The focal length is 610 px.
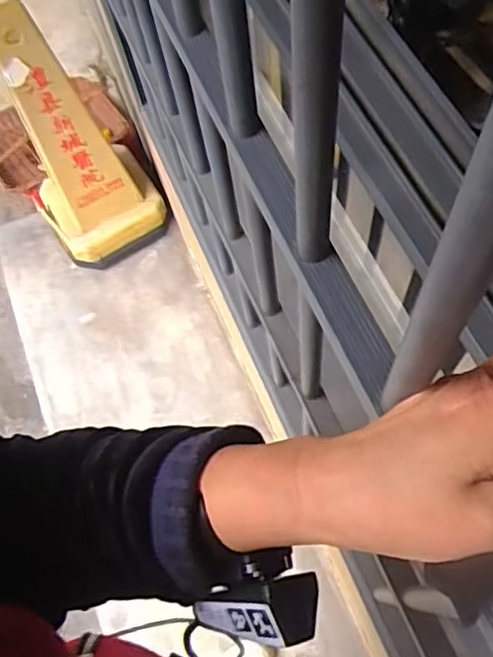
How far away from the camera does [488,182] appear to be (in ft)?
0.445

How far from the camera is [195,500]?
0.968 feet

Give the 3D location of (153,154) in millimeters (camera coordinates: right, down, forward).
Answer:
(-250, -470, 1634)

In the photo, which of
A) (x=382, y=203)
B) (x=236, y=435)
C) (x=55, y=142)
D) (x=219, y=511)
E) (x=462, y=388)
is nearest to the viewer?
(x=462, y=388)

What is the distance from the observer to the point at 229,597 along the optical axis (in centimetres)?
31.5

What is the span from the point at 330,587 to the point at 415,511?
3.863 feet

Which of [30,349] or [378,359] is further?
[30,349]

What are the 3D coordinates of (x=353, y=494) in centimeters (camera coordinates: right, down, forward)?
(4.4, 6.8, 25.5)

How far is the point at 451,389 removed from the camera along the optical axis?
25.9 cm

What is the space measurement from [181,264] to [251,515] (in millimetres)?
1447

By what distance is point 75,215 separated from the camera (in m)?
1.654

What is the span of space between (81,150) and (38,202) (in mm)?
468

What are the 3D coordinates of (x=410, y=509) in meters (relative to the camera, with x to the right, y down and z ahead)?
(0.065, 0.072, 0.244)

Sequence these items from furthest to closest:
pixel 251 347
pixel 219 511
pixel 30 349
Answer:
pixel 30 349 > pixel 251 347 > pixel 219 511

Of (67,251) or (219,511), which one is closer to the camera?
(219,511)

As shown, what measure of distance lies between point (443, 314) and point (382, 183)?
0.854ft

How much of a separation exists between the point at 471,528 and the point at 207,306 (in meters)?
1.436

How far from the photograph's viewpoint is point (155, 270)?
5.647 ft

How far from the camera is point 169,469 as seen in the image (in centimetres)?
30.9

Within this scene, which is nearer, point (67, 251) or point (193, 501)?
point (193, 501)

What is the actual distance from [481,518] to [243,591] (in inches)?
5.09

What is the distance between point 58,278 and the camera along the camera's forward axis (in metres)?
1.770

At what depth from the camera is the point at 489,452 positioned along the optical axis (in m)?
0.239
